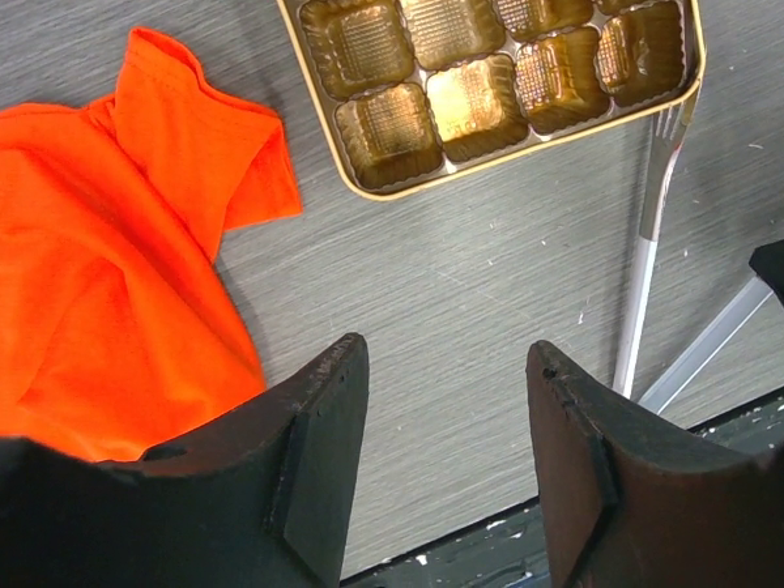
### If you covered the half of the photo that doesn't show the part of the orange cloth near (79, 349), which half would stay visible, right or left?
left

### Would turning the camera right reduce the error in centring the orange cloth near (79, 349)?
no

